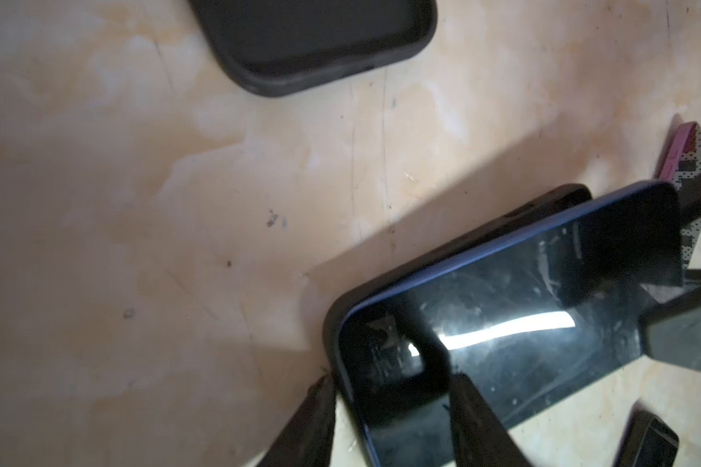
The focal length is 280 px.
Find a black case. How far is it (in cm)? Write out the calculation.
Location: (289, 38)
Endpoints: (209, 42), (428, 42)
Apparent span = 428 - 209 = 219 px
True span ≈ 6.8 cm
Distance = focal length × true span / apparent span = 280 × 6.8 / 219 = 8.7 cm
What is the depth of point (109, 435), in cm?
7.2
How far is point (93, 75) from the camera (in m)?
0.066
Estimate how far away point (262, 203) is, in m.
0.085
